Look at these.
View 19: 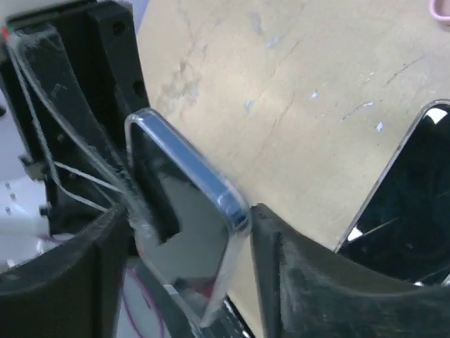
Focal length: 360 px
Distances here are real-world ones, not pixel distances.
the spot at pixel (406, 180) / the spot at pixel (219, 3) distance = 12.7 in.
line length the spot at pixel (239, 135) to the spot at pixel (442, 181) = 8.3 in.
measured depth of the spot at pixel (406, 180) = 10.4 in.
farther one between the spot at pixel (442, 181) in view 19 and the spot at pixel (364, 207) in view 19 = The spot at pixel (364, 207) in view 19.
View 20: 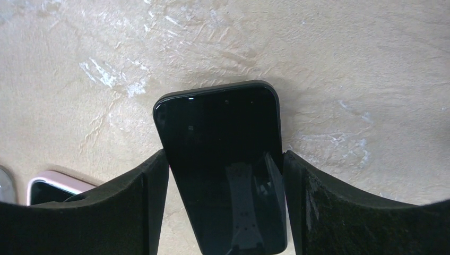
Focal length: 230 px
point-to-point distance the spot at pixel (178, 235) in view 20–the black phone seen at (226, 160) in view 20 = 4.1 in.
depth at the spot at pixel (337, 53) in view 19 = 12.9 in.
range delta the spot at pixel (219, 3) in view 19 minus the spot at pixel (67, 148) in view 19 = 10.2 in.
